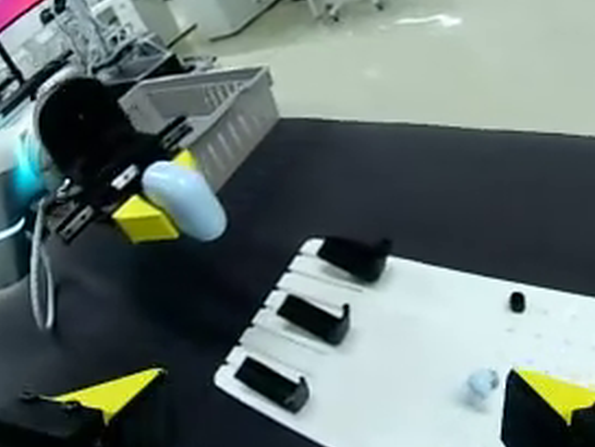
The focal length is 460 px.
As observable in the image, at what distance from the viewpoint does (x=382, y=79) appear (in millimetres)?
2202

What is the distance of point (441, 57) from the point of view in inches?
84.05

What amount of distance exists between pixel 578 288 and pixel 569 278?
1.2 cm

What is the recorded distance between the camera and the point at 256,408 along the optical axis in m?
0.325

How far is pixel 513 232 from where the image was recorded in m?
0.339

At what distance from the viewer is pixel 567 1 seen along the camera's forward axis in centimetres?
210.7

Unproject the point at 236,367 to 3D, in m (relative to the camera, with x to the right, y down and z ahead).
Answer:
(-0.051, 0.115, 0.358)

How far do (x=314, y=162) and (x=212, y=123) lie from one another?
125 millimetres

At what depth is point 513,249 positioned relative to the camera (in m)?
0.329

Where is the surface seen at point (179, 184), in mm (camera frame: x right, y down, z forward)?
(-65, -21, 248)

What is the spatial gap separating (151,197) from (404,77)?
208.8 cm

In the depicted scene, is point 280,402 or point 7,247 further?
point 7,247

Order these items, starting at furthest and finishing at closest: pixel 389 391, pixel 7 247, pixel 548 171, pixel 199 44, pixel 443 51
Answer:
1. pixel 199 44
2. pixel 443 51
3. pixel 7 247
4. pixel 548 171
5. pixel 389 391

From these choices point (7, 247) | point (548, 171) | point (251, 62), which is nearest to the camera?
point (548, 171)

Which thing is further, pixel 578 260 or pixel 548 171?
pixel 548 171

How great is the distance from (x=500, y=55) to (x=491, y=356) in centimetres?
208.2

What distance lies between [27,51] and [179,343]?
16.670ft

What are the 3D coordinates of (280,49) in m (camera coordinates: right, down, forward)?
(-0.142, -1.216, 3.074)

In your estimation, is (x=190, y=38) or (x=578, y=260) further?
(x=190, y=38)

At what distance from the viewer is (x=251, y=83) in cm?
55.2

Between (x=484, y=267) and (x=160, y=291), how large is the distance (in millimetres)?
319

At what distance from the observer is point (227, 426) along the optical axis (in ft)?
1.063

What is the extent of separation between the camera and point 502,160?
15.77 inches
